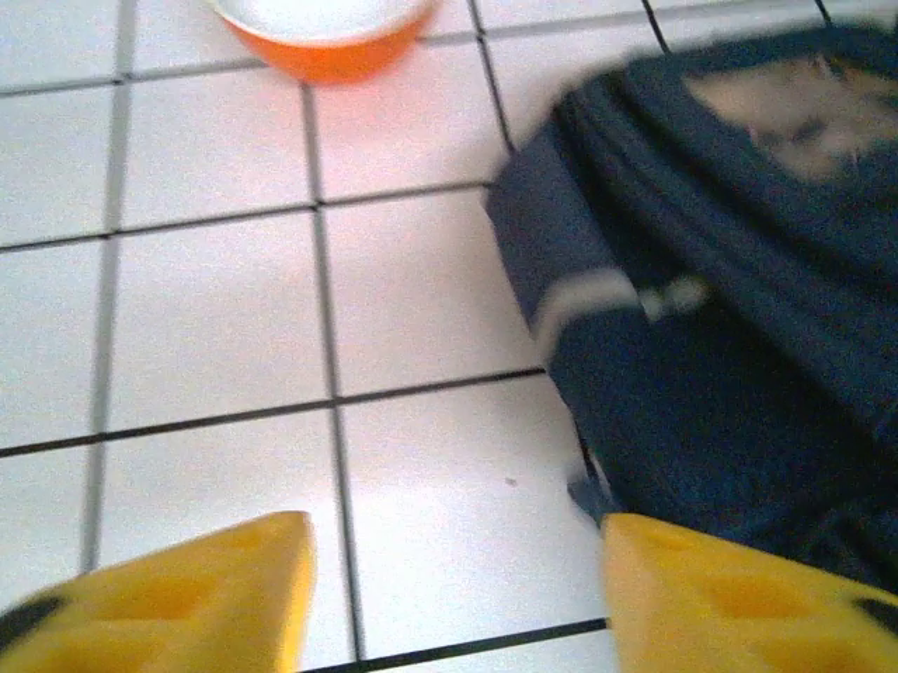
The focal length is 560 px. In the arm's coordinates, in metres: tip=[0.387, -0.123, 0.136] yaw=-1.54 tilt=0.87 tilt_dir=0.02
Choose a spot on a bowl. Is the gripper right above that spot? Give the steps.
Bowl: at (329, 45)
Where the gripper would land: (444, 561)
Gap right in the picture ≈ -0.053 m
Gap up in the picture ≈ 0.207 m
Picture right, in the arm's axes = (cos(yaw), sin(yaw)) = (cos(-1.54), sin(-1.54)) = (0.031, -1.000)
Picture up, in the arm's axes = (-sin(yaw), cos(yaw)) = (1.000, 0.031)
Move = gap right * picture right + gap up * picture up = -0.053 * (0.031, -1.000) + 0.207 * (1.000, 0.031) = (0.205, 0.059) m
Goal = tip + move = (0.387, -0.123) + (0.205, 0.059) = (0.592, -0.064) m
Distance to move = sqrt(0.205^2 + 0.059^2) = 0.213 m
Lined up (within 0.02 m)? 0.213 >= 0.02, so no
